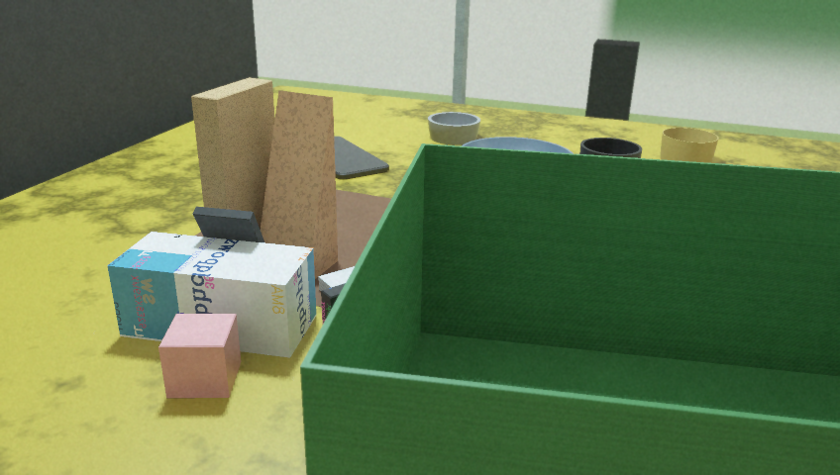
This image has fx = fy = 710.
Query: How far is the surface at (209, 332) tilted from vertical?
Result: 90 deg
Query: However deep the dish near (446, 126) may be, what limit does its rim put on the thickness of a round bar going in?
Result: 0.066 m
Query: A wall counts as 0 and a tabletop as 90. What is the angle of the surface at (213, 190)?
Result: 0 deg
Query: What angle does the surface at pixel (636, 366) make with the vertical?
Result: 90 deg
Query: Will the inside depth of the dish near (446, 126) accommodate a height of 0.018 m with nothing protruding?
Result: yes
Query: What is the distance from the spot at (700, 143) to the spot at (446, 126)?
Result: 0.335 m
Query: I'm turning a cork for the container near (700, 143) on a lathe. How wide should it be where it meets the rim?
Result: 0.069 m
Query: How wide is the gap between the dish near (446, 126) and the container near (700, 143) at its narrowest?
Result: 0.248 m
